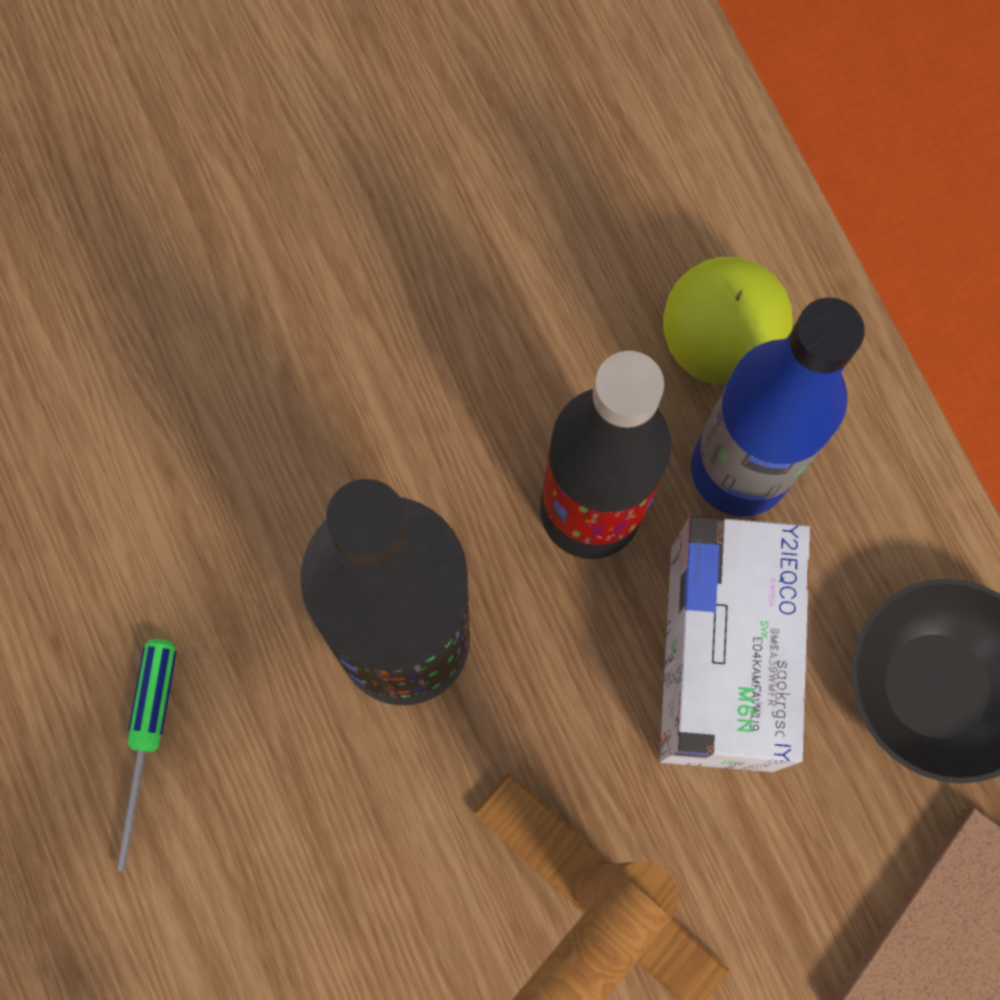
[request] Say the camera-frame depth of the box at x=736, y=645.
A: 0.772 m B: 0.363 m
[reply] A
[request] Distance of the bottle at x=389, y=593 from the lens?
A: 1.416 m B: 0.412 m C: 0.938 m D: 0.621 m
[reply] D
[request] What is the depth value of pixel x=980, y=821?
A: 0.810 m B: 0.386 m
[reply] A
